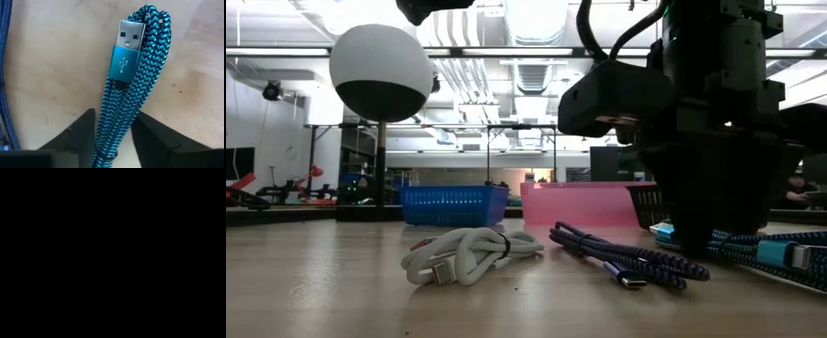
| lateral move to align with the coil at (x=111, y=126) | left 0.5 centimeters |
